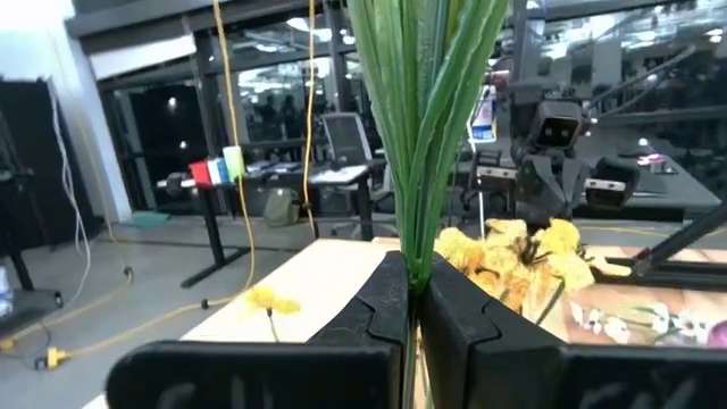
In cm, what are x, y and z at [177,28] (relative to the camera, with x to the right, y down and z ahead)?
(-185.1, -175.5, 356.5)

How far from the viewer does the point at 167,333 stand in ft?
7.107

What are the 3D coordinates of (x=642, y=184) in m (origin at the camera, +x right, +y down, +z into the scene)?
(0.723, -0.062, 0.955)

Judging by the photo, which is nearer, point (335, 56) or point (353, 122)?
point (353, 122)

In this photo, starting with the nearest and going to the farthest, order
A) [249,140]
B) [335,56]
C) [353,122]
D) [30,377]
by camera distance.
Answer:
1. [30,377]
2. [353,122]
3. [335,56]
4. [249,140]

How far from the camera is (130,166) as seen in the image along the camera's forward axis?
13.291 ft

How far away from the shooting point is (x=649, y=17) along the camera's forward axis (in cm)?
295.8

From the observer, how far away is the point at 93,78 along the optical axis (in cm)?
383.3

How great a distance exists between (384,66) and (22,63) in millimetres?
4655

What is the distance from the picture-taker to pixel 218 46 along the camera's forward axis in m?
3.606

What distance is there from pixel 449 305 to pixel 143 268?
359.5 cm

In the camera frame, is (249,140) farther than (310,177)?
Yes

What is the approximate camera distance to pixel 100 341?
2.111 meters

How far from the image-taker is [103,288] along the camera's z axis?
277.7cm

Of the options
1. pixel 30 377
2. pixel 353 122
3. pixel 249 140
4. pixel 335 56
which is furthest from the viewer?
pixel 249 140

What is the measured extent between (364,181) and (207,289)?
55.57 inches

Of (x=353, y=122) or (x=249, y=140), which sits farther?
(x=249, y=140)

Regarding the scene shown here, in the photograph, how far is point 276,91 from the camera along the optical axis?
373.0 centimetres

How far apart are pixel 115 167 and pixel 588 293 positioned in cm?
458.8

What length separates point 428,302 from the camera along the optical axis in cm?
8.4

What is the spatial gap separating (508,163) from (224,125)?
3.806 meters

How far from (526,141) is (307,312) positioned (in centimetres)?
34.4

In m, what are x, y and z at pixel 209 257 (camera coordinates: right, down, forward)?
(-1.378, 0.430, 3.212)
